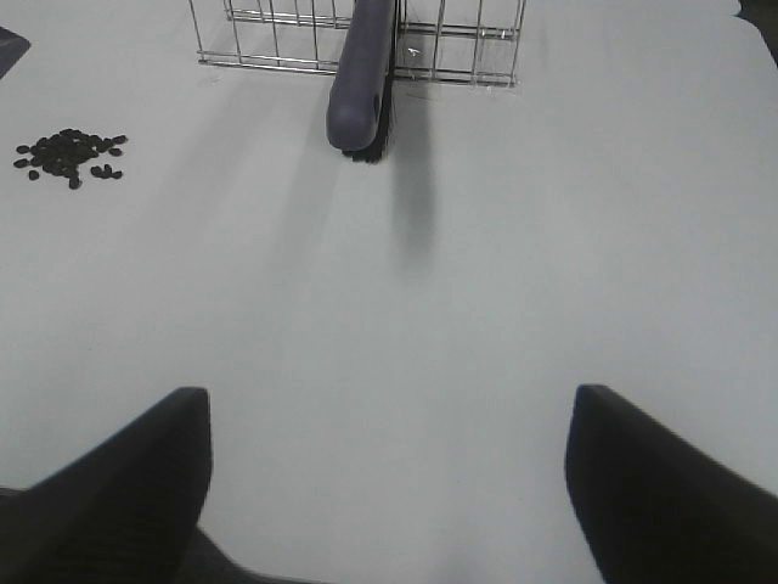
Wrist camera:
Prompt: how far ahead of the gripper tips is the purple brush at column 361, row 73 along its axis
Use inches.
Response: 10.3 inches

Prompt: To center the gripper on the purple brush at column 361, row 73, go left or right?
Response: Left

Prompt: Measure how far the purple brush at column 361, row 73 sits above or below the gripper's centerline in the wrist view. Use inches.
Response: 2.1 inches up

